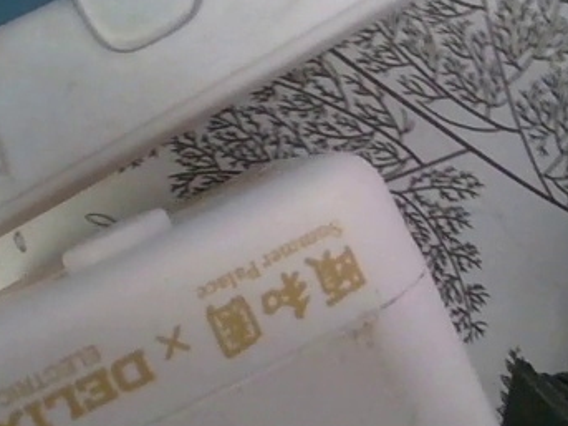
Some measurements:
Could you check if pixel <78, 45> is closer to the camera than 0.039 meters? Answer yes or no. No
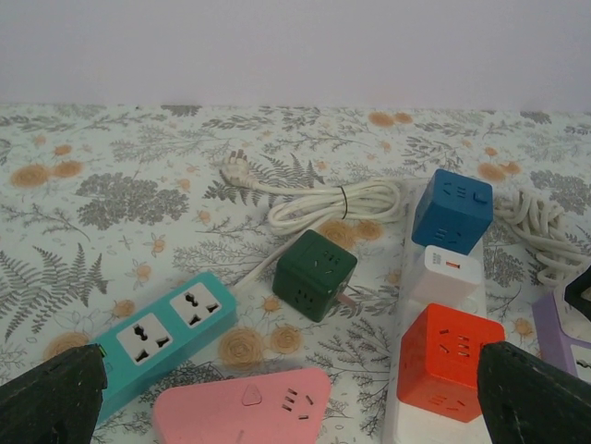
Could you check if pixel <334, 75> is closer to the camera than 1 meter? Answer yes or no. Yes
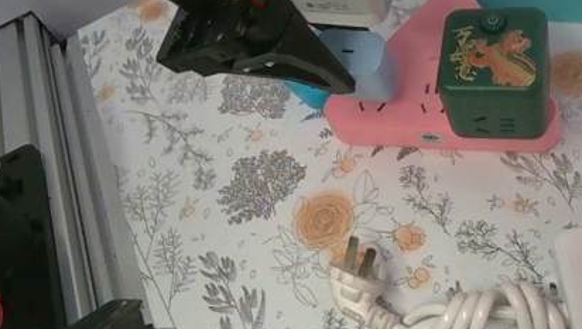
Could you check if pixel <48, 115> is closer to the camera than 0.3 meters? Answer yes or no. No
